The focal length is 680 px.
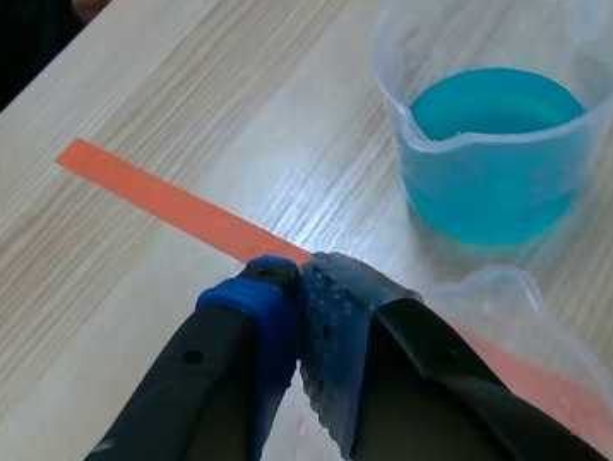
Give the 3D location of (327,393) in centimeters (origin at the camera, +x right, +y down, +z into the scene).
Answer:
(0.3, 2.6, 10.9)

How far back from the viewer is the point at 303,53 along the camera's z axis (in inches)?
15.21

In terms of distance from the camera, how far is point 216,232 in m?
0.329

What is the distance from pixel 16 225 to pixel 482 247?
0.781 feet

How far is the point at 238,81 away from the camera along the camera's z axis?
1.255 ft

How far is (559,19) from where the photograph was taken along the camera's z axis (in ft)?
0.915

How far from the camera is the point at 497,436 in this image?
0.239ft

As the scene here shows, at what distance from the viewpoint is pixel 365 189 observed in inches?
12.99

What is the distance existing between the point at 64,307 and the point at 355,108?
179 millimetres

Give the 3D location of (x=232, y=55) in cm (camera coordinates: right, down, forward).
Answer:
(-4.4, -10.2, 39.5)

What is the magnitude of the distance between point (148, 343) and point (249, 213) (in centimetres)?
8.0

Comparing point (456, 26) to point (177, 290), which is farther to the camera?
point (177, 290)

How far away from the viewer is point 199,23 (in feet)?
1.364

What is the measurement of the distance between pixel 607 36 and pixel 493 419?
0.758ft

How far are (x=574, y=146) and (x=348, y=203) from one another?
0.359 ft

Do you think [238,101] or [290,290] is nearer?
[290,290]

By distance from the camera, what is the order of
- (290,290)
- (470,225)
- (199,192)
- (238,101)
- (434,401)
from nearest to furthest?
(434,401) < (290,290) < (470,225) < (199,192) < (238,101)

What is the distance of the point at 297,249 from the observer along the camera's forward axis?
31.6cm

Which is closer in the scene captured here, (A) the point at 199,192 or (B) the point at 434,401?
(B) the point at 434,401

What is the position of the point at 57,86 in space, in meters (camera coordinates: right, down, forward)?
(-0.154, -0.089, 0.406)

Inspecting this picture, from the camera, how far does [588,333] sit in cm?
27.6

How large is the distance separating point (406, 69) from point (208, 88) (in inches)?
5.37

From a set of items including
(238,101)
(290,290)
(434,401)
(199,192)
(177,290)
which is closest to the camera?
(434,401)
